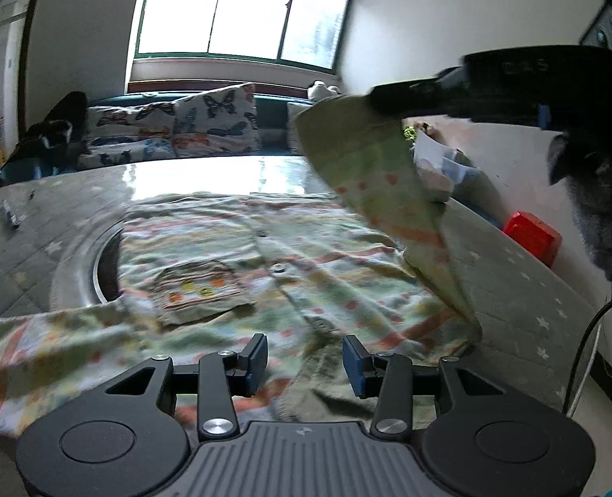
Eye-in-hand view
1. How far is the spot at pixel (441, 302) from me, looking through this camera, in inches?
About 10.9 in from the camera.
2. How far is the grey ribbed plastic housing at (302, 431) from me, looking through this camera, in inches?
About 2.3 in from the camera.
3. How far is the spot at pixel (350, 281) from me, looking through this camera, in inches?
About 11.4 in from the camera.
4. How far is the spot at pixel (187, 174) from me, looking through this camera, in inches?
About 19.0 in from the camera.
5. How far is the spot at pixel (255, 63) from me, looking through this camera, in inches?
About 93.5 in from the camera.
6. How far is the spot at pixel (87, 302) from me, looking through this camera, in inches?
About 8.0 in from the camera.
